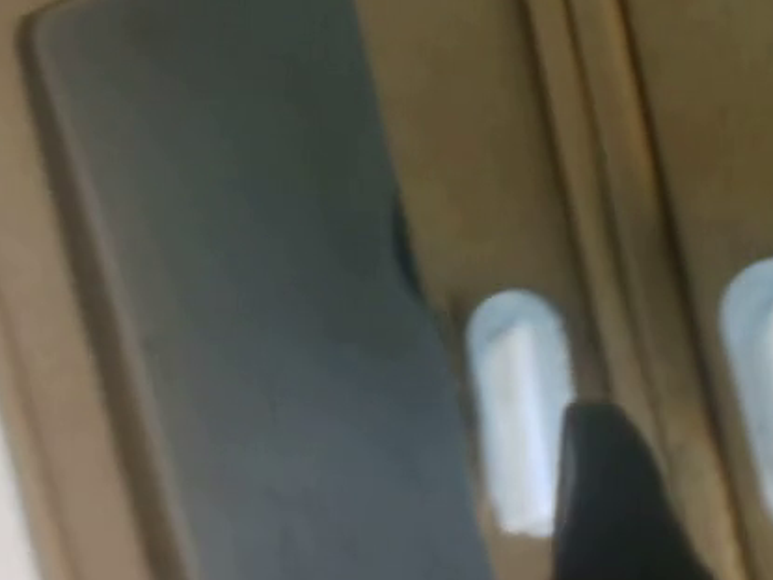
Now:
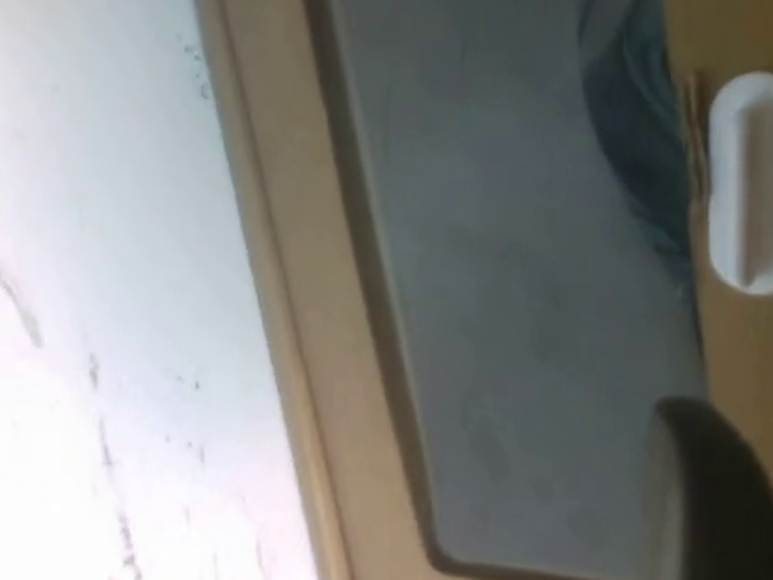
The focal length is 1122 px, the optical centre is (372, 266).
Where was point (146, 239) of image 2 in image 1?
out of view
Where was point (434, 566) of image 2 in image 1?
out of view
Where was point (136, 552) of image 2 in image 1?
out of view
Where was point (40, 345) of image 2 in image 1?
out of view
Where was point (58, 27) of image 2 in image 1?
out of view
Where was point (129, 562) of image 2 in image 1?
out of view
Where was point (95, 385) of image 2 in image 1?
out of view
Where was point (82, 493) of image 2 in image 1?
out of view
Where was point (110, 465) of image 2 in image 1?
out of view
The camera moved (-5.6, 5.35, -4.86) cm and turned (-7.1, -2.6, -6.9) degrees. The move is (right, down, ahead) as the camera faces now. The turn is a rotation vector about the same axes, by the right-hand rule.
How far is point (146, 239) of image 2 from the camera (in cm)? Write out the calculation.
Same point in image 1: out of view, so can't triangulate
Depth ~ 24.3 cm
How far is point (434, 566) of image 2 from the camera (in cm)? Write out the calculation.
Same point in image 1: out of view, so can't triangulate
Depth ~ 26.8 cm
